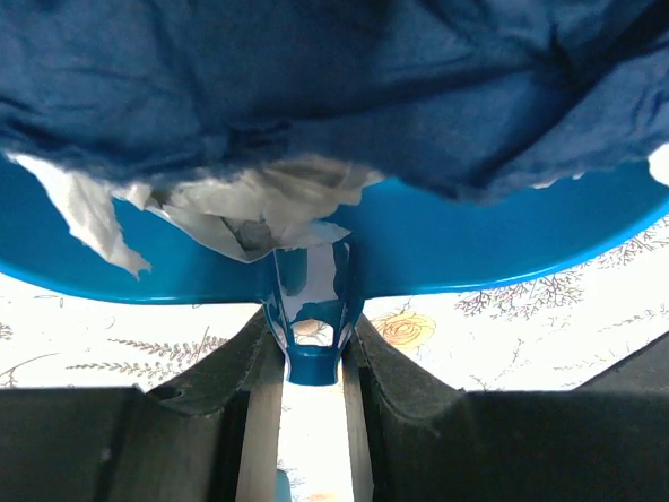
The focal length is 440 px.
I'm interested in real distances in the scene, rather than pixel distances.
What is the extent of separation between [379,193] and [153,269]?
0.05 m

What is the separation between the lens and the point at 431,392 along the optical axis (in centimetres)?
7.4

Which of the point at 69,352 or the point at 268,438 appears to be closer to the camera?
the point at 268,438

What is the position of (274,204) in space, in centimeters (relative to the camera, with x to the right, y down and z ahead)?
(-1.1, -0.8, 7.9)

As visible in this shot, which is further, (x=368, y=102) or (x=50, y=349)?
(x=50, y=349)

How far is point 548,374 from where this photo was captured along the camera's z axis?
0.696 feet

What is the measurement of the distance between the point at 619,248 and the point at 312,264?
10.9 centimetres

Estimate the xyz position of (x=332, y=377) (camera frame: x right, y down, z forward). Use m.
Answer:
(0.000, 0.034, 0.118)

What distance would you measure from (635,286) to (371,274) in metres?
0.12

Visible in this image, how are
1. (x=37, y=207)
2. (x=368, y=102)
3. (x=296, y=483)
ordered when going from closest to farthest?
1. (x=368, y=102)
2. (x=37, y=207)
3. (x=296, y=483)

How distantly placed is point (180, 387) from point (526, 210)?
72 mm

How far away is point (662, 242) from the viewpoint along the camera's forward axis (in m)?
0.15

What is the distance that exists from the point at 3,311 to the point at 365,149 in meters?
0.14

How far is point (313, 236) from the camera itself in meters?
0.10

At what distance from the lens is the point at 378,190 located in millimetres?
105

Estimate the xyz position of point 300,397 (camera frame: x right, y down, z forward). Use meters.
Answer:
(-0.016, 0.067, 0.203)

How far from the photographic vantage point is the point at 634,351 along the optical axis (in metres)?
0.20

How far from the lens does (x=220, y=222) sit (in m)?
0.09

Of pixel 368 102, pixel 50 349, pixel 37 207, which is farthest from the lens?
pixel 50 349

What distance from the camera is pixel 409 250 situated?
0.10 m

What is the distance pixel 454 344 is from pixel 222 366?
12.0cm

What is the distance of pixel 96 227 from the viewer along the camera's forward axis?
68 millimetres

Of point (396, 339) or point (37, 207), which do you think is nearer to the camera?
point (37, 207)
